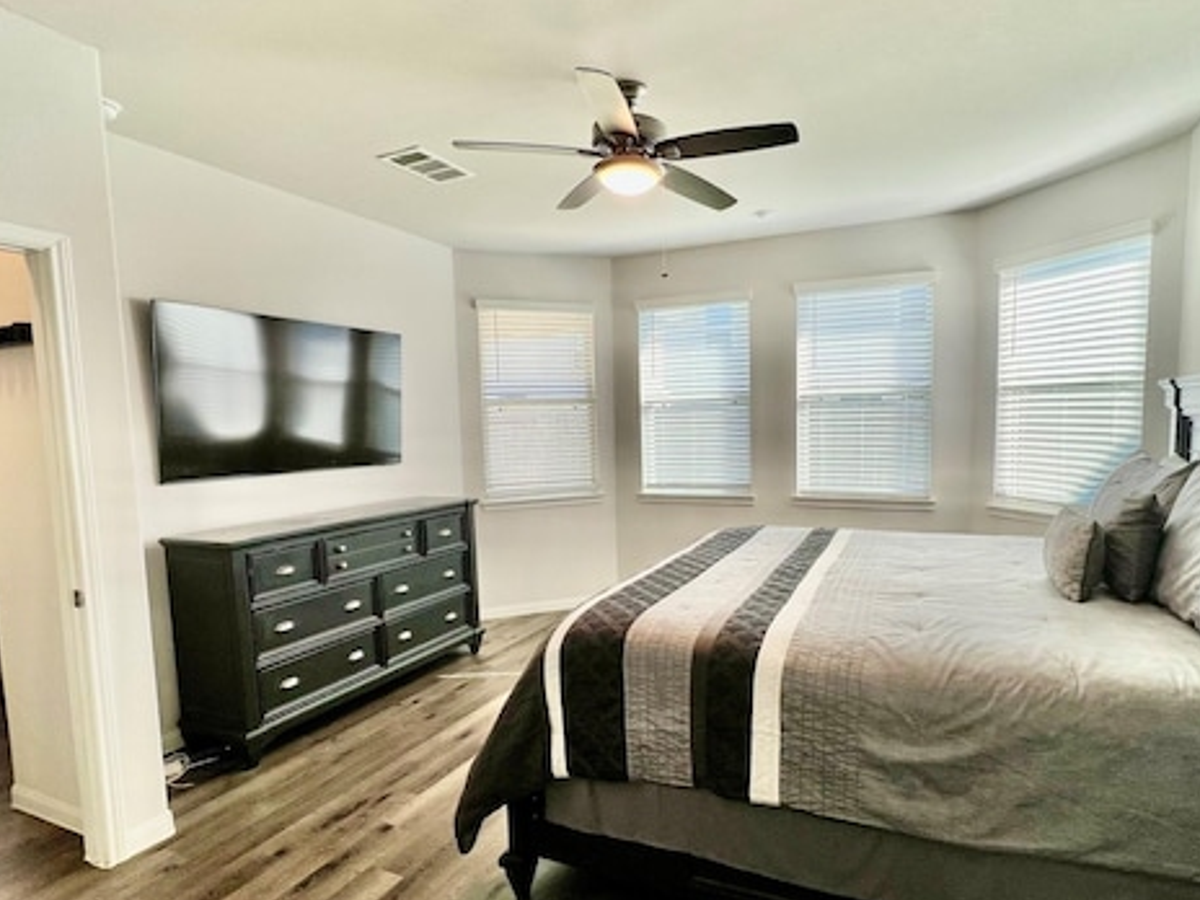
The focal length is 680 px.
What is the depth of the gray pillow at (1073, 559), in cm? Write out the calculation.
Endpoints: (1073, 505), (1073, 601)
True size: about 30.7 cm
Apparent size = 601 - 505 = 96 px
Distance = focal length * true size / apparent size = 680 * 30.7 / 96 = 217.5 cm
